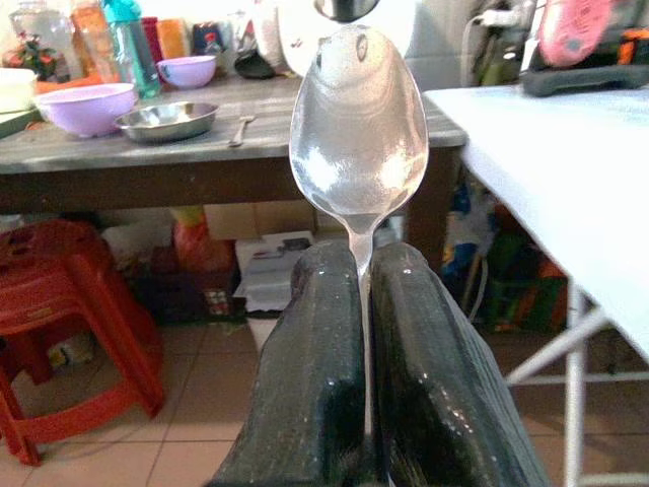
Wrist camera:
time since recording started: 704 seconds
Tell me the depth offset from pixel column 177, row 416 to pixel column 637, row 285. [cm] -76.4
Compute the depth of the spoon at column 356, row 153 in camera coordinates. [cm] 12.1
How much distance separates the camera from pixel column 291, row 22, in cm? 87.3
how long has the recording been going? it's been going for 704 seconds.
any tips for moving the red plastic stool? grab it by the edge of the seat and keep it upright so it doesn't tip over.
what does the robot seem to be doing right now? picking up or moving a spoon
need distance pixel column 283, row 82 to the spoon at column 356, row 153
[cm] 91.2
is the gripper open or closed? it's closed, with its two black fingers pinched together.
